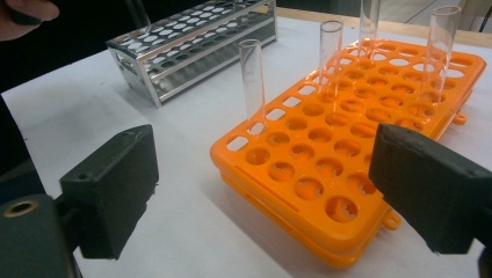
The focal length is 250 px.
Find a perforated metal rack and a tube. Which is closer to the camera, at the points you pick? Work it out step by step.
Perforated metal rack: pixel (168, 55), depth: about 34.1 cm
Tube: pixel (250, 45), depth: about 16.6 cm
Comparison: 16.6 < 34.1
Answer: tube
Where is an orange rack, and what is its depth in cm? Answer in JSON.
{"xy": [296, 169], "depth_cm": 16.9}
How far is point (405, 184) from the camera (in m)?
0.079
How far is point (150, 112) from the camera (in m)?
0.337
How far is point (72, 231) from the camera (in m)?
0.062
